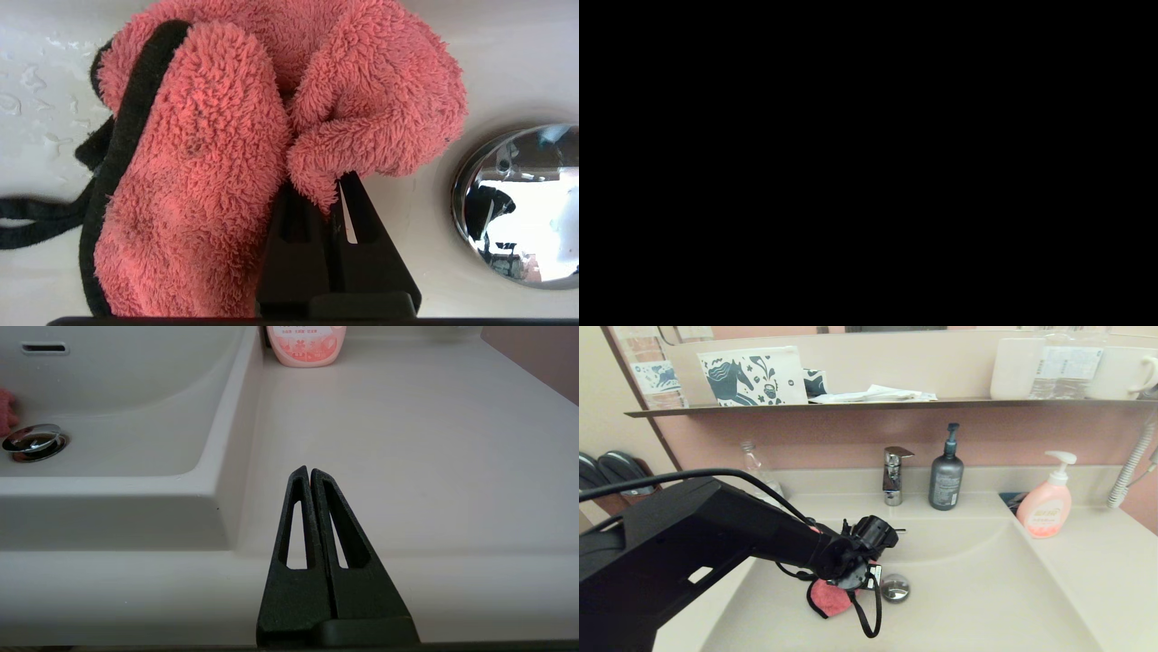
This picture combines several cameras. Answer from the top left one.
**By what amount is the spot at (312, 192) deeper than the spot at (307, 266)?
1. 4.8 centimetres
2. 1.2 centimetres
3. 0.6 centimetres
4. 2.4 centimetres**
4

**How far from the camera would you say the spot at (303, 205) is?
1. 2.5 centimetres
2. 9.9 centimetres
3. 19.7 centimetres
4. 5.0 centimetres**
2

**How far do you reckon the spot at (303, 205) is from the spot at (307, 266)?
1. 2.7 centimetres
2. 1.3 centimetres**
1

